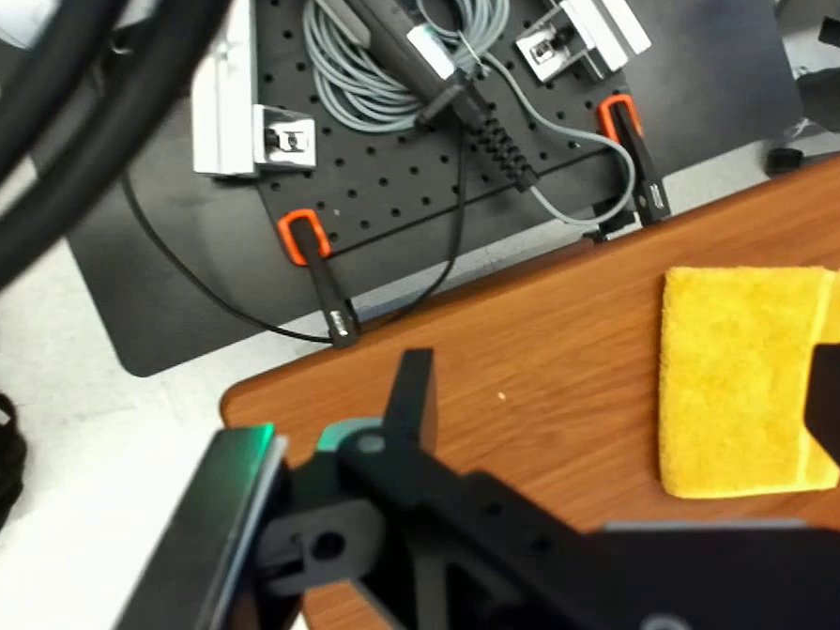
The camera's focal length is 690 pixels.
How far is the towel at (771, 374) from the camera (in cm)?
53.9
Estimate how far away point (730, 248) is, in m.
0.534
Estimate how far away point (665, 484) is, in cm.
53.6
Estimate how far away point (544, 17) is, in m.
0.514
